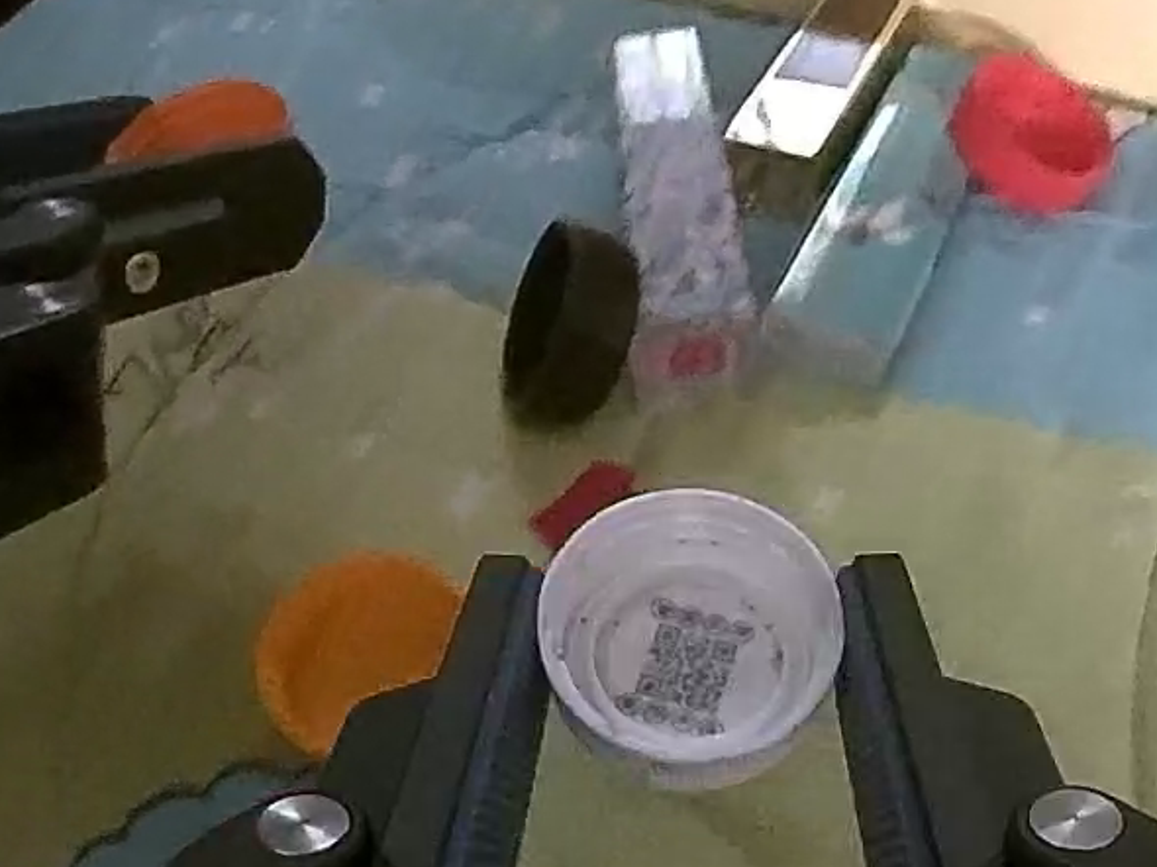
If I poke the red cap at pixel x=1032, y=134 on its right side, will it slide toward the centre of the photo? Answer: Yes.
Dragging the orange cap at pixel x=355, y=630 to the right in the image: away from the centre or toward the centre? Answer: Toward the centre.
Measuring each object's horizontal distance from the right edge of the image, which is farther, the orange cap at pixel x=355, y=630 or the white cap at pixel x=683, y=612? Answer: The orange cap.
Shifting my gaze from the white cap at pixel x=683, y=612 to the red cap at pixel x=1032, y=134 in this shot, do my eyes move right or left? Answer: Right.
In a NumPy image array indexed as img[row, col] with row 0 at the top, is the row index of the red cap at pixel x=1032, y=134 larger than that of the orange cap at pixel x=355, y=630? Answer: No.
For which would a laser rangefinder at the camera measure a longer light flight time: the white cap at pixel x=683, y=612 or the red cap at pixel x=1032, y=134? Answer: The red cap.
